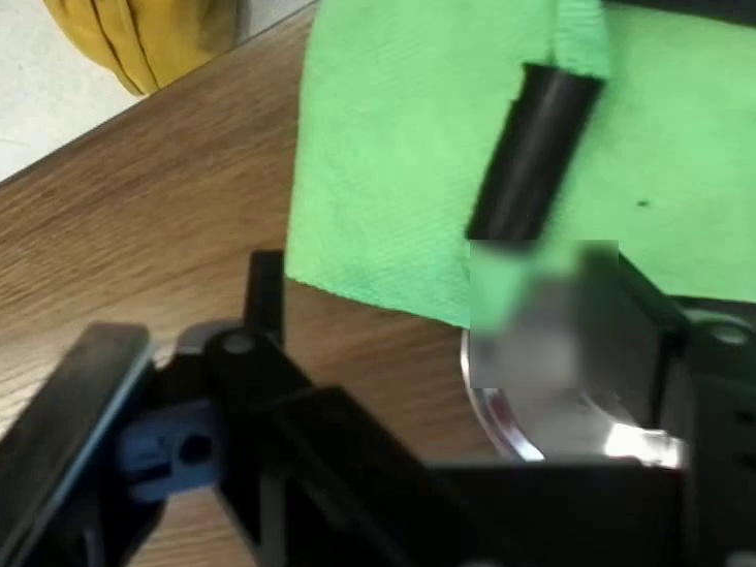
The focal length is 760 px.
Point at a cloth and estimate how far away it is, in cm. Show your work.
Position in the image: (139, 1)
Edge pixels: (52, 17), (238, 5)
Size in the image = √((238 - 52)² + (17 - 5)²) = 186 px
Physical size ≈ 23.2 cm
Distance = focal length × physical size / size in the image = 760 × 23.2 / 186 = 94.8 cm
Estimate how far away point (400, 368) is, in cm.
24.3
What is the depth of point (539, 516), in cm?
8.7
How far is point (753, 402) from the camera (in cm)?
9.8
